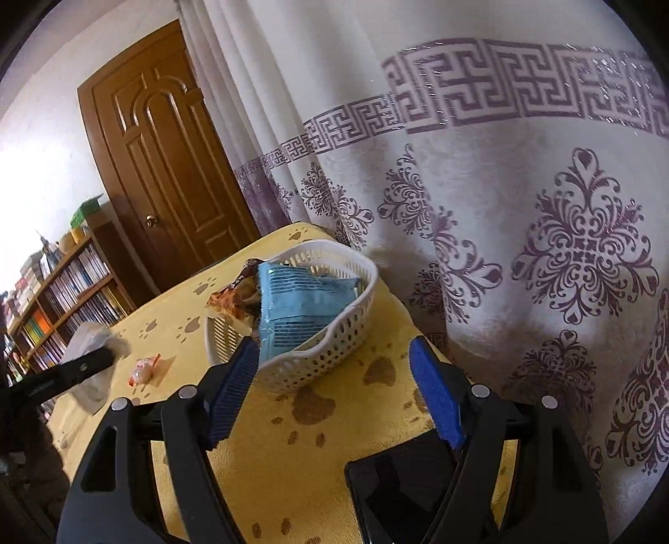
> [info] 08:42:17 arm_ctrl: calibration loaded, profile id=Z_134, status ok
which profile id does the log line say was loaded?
the profile id is Z_134.
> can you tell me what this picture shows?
a gripper with blue-tipped fingers reaches over a yellow paw-print cloth with a white basket of packets, a wrapped sweet and a black phone on it, with a patterned curtain, a wooden door and a bookshelf around it.
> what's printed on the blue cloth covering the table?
the cloth is actually yellow, and it has brown paw prints on it.
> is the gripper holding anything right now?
no, its blue-tipped fingers look open with nothing gripped between them.
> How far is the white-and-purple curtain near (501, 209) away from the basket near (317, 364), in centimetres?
17.4 centimeters.
